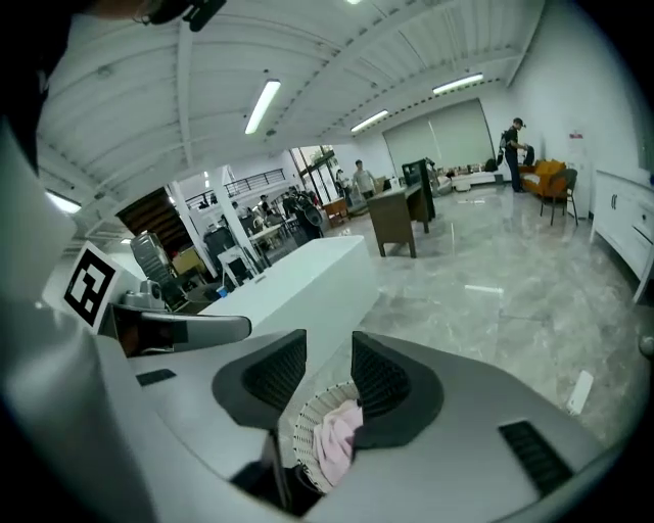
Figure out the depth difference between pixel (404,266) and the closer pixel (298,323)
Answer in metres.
around 0.83 meters

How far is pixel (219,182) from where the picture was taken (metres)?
around 2.82 meters

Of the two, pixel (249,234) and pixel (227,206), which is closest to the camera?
pixel (227,206)

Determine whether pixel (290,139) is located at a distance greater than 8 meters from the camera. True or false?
false

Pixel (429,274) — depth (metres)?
around 1.33 meters

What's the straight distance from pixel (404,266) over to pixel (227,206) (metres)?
around 3.57 meters

